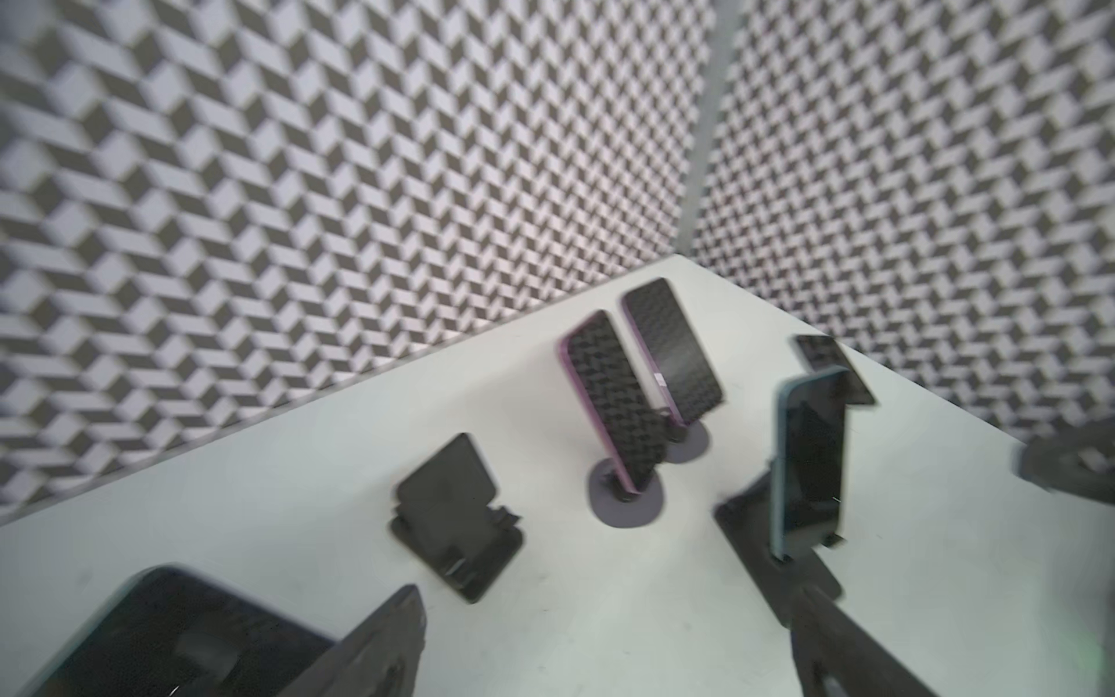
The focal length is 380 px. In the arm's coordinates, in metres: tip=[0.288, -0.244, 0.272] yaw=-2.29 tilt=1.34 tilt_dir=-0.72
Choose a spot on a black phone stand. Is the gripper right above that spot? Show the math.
Black phone stand: at (741, 516)
Spot straight below the gripper: below the picture
Error right in the picture ≈ 0.154 m
Error up in the picture ≈ 0.178 m
Picture right, in the arm's axes = (cos(yaw), sin(yaw)) = (cos(-2.29), sin(-2.29)) = (-0.659, -0.752)
Picture up, in the arm's axes = (-sin(yaw), cos(yaw)) = (0.752, -0.659)
Move = error right · picture right + error up · picture up = 0.154 · (-0.659, -0.752) + 0.178 · (0.752, -0.659) = (0.032, -0.233) m
Target = tip + move = (0.288, -0.244) + (0.032, -0.233) = (0.320, -0.477) m
Distance to move = √(0.032² + (-0.233)²) = 0.235 m
Lined up (within 0.02 m)? 0.235 ≥ 0.02, so no
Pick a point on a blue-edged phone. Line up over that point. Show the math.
Blue-edged phone: at (807, 468)
Spot straight below the gripper: below the picture
Error right in the picture ≈ 0.167 m
Error up in the picture ≈ 0.150 m
Picture right, in the arm's axes = (cos(yaw), sin(yaw)) = (cos(-2.29), sin(-2.29)) = (-0.659, -0.752)
Picture up, in the arm's axes = (-sin(yaw), cos(yaw)) = (0.752, -0.659)
Move = error right · picture right + error up · picture up = 0.167 · (-0.659, -0.752) + 0.150 · (0.752, -0.659) = (0.003, -0.224) m
Target = tip + move = (0.288, -0.244) + (0.003, -0.224) = (0.291, -0.468) m
Distance to move = √(0.003² + (-0.224)²) = 0.224 m
Already lined up (within 0.02 m)? 0.224 ≥ 0.02, so no
